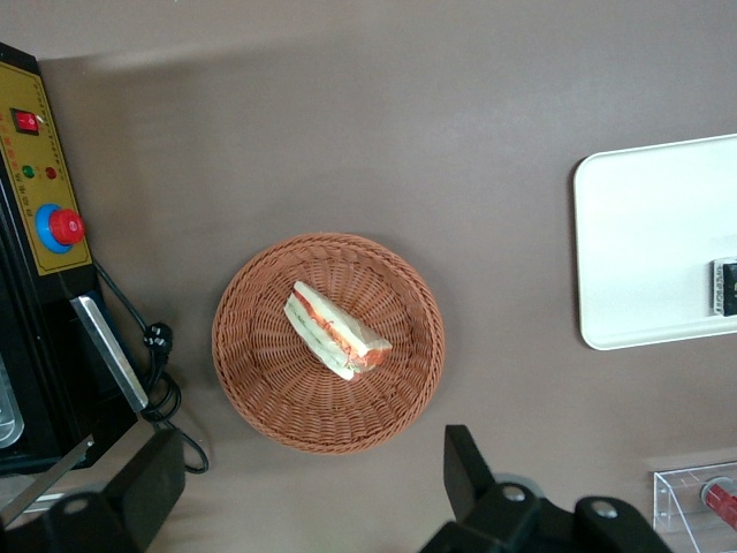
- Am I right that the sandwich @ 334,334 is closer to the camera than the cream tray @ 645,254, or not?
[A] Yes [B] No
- A
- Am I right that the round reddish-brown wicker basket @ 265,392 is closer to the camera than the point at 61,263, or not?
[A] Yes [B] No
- B
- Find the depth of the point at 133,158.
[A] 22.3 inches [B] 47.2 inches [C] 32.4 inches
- A
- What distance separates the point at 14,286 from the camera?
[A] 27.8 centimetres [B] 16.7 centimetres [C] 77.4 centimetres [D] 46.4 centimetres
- D
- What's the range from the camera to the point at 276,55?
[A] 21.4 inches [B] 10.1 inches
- A
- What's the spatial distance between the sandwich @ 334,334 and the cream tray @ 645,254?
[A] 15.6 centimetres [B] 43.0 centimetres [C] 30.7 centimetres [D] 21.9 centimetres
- B
